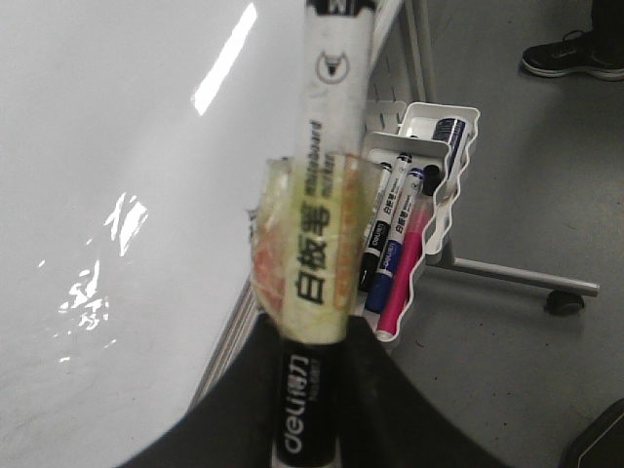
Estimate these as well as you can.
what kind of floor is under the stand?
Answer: It's a plain grey floor.
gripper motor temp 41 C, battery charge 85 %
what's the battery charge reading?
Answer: Battery charge is at 85 %.
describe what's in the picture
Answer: A gripper holds a black and white Deli whiteboard marker in front of a glossy whiteboard, with more pens in a white tray, a wheeled stand leg on the grey floor and someone's dark shoe at the top right.
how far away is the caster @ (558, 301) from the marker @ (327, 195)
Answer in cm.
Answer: 105.0
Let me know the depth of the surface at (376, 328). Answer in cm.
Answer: 38.7
